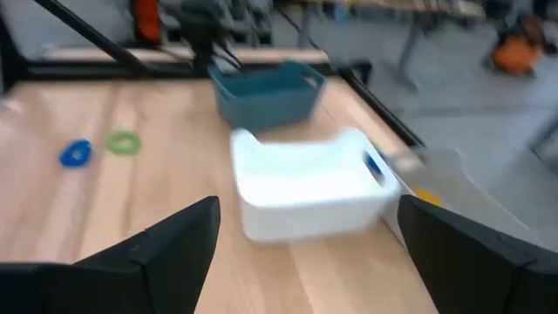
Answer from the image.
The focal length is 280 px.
<question>You're trying to reach the blue keychain seen at (x=76, y=153). Move left or right?</question>
<answer>left</answer>
